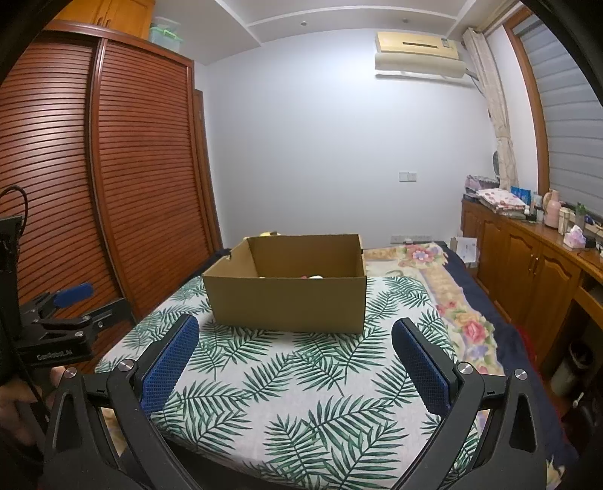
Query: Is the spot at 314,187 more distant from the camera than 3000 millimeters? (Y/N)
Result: N
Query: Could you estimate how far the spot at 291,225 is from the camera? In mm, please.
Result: roughly 2348 millimeters
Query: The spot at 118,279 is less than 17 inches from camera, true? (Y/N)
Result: N
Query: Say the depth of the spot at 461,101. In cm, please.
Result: roughly 146.0 centimeters
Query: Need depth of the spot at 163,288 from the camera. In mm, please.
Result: roughly 1011 millimeters
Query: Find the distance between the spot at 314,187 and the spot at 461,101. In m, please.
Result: roughly 1.804 meters
